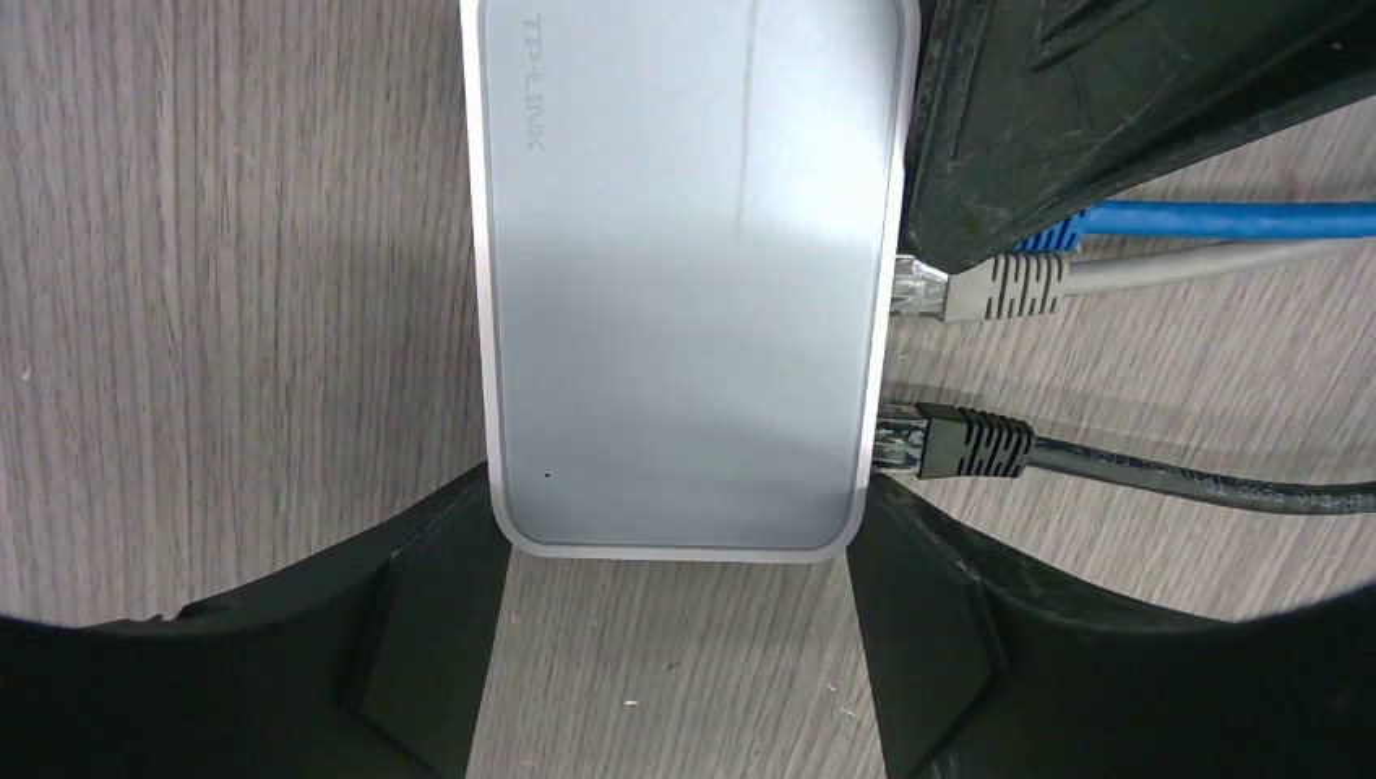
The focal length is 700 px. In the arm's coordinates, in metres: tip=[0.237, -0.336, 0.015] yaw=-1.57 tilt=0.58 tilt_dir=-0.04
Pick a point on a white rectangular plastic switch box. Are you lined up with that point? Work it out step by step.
White rectangular plastic switch box: pixel (690, 125)
Spot straight below the gripper: (673, 477)
Error right in the picture ≈ 0.002 m
Error up in the picture ≈ 0.068 m
Picture right, in the arm's axes = (cos(yaw), sin(yaw)) = (cos(-1.57), sin(-1.57)) = (0.001, -1.000)
Picture up, in the arm's axes = (-sin(yaw), cos(yaw)) = (1.000, 0.001)
Move = error right * picture right + error up * picture up = 0.002 * (0.001, -1.000) + 0.068 * (1.000, 0.001) = (0.068, -0.002) m
New position = tip + move = (0.237, -0.336) + (0.068, -0.002) = (0.305, -0.338) m
Distance to move = sqrt(0.068^2 + (-0.002)^2) = 0.068 m
Lined up (within 0.02 m)? 0.068 >= 0.02, so no
